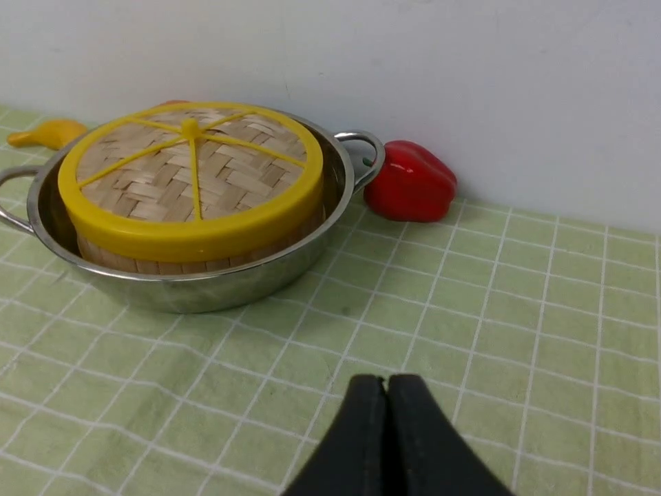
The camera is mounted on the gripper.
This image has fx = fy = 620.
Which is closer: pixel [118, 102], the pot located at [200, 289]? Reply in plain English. Between pixel [118, 102] and the pot located at [200, 289], the lens is nearest to the pot located at [200, 289].
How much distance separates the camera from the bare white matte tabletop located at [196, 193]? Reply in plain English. I don't see the bare white matte tabletop anywhere in the frame.
